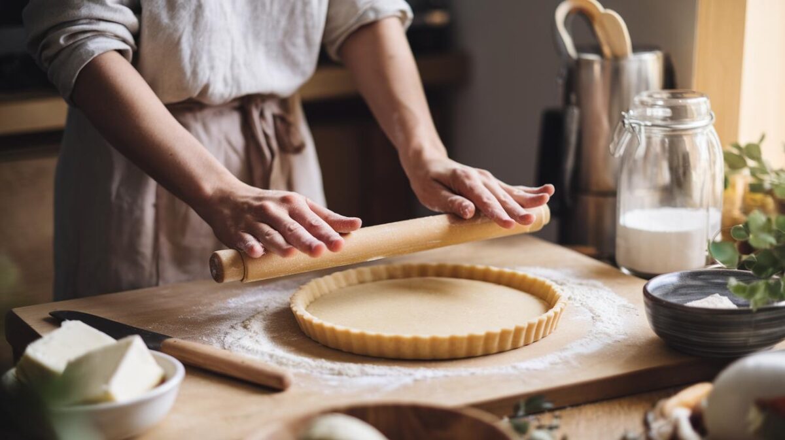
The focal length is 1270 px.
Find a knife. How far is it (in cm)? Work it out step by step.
Pixel: (191, 352)
Edges: (50, 312), (290, 383)
Size in the image = √((290 − 50)² + (383 − 312)²) = 250 px
True size ≈ 22.1 cm
Distance = focal length × true size ÷ size in the image = 1270 × 22.1 ÷ 250 = 112.3 cm
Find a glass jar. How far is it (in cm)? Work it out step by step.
Pixel: (667, 183)
Edges: (661, 272), (674, 90)
Size in the image = √((674 − 661)² + (272 − 90)²) = 182 px
True size ≈ 19.6 cm
Distance = focal length × true size ÷ size in the image = 1270 × 19.6 ÷ 182 = 136.8 cm
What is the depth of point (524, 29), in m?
2.011
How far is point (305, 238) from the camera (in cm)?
119.3
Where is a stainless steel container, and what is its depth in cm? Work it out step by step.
Pixel: (594, 140)
Edges: (580, 246), (613, 59)
Size in the image = √((613 − 580)² + (246 − 59)²) = 190 px
True size ≈ 23.2 cm
Distance = focal length × true size ÷ size in the image = 1270 × 23.2 ÷ 190 = 155.1 cm
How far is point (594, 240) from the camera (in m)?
1.569
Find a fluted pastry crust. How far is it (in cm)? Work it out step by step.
Pixel: (427, 341)
Edges: (295, 315), (561, 313)
Size in the image = √((561 − 295)² + (315 − 313)²) = 266 px
True size ≈ 24.4 cm
Distance = focal length × true size ÷ size in the image = 1270 × 24.4 ÷ 266 = 116.5 cm
